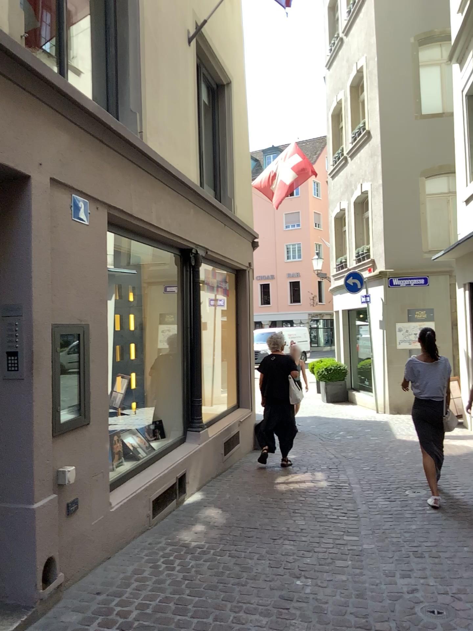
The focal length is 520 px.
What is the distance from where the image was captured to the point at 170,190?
4.71 metres

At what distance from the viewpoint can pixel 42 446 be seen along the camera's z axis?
2.87 meters

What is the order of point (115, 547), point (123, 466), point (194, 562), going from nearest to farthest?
point (194, 562) < point (115, 547) < point (123, 466)

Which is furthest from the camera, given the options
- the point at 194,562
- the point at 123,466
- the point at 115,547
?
the point at 123,466

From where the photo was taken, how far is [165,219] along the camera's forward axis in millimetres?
4562

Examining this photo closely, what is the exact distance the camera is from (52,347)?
9.76ft

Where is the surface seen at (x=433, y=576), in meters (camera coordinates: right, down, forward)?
(1.22, 1.64, 3.26)

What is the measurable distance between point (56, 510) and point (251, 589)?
123 cm

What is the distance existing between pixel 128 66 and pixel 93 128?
122 cm

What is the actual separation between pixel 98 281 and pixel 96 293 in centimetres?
9

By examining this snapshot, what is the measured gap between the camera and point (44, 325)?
292 centimetres

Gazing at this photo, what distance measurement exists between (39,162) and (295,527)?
3262 millimetres

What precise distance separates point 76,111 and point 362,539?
357 centimetres

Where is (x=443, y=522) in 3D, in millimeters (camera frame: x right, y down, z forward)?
(1672, 1695, 4254)

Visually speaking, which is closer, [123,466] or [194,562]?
[194,562]

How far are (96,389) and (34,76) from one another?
192 centimetres

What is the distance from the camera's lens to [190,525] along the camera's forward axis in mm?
4234

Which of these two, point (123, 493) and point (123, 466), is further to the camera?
point (123, 466)

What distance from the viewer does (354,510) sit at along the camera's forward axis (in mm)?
4641

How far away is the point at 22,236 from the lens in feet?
9.35

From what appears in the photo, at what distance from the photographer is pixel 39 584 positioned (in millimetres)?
2779

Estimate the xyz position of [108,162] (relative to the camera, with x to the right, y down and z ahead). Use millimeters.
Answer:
(-905, -1058, 3674)
